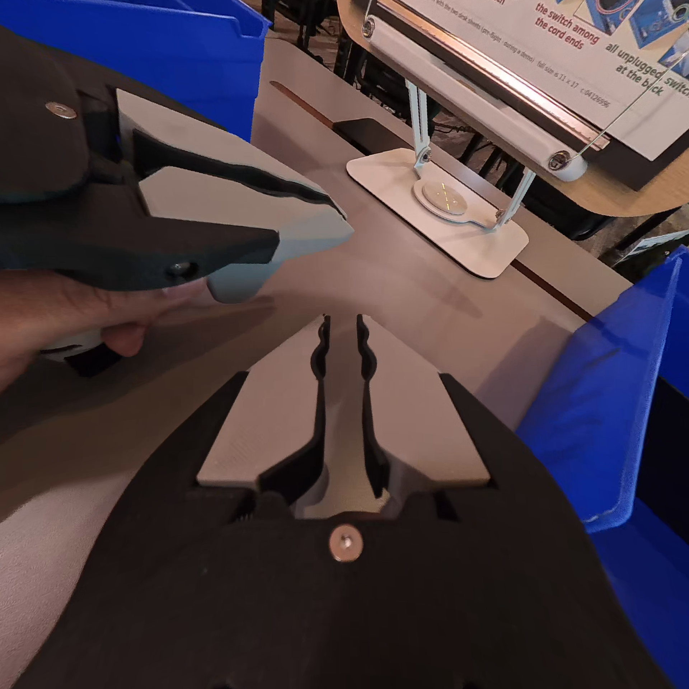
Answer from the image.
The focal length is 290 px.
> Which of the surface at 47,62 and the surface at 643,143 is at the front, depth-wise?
surface at 47,62
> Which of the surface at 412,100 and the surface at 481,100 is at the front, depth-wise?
surface at 481,100
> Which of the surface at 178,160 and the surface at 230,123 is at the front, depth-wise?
surface at 178,160
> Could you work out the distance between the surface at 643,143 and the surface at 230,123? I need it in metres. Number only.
0.315
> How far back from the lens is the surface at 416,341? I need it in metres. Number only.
0.235
